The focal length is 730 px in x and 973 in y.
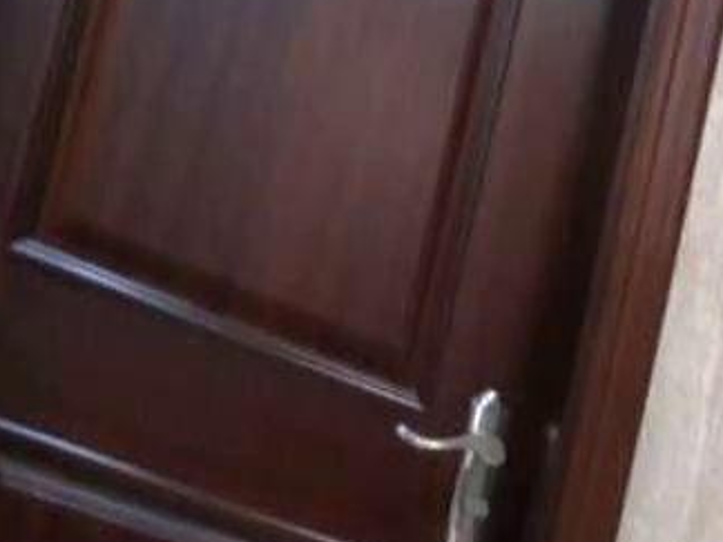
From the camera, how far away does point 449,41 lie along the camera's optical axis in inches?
32.84

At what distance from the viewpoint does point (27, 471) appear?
74.7cm

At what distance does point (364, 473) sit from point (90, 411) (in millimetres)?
284

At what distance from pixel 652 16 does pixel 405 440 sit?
43.2cm

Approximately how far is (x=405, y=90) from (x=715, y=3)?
33.2cm

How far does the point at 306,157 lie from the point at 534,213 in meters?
0.26

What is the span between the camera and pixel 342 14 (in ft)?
2.70

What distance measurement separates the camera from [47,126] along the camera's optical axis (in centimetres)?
77.6

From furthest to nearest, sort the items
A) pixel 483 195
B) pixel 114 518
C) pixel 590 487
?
pixel 483 195 → pixel 114 518 → pixel 590 487

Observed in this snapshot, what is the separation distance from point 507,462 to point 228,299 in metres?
0.33

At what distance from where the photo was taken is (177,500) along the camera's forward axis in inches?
29.88

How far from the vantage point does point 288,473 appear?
0.77 meters

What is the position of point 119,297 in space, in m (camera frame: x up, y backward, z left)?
(-0.022, -0.769, 0.245)

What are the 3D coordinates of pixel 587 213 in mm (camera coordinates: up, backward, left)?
(49, -794, -252)

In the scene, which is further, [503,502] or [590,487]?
[503,502]

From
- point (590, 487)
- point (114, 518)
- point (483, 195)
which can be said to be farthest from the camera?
point (483, 195)

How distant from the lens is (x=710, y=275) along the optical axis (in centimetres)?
74.0

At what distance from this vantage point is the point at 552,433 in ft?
2.44

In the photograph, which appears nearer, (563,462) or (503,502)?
(563,462)

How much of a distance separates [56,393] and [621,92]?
640mm

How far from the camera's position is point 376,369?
31.30 inches

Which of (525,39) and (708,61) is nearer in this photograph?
(708,61)

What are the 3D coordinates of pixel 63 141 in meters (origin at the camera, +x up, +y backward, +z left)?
(0.096, -0.778, 0.299)
